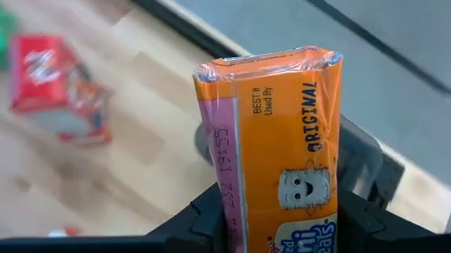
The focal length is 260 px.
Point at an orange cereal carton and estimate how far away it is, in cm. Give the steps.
Location: (268, 94)
Opposite edges: (215, 166), (336, 164)
Span in the image = √((336 − 215)² + (166 − 164)²) = 121 px
Actual span ≈ 3.3 cm
Distance = focal length × actual span ÷ span in the image = 260 × 3.3 ÷ 121 = 7.1 cm
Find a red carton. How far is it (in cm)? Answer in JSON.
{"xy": [59, 98], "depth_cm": 21.6}
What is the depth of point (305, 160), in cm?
6.8
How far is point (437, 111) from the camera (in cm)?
149.5
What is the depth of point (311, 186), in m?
0.068
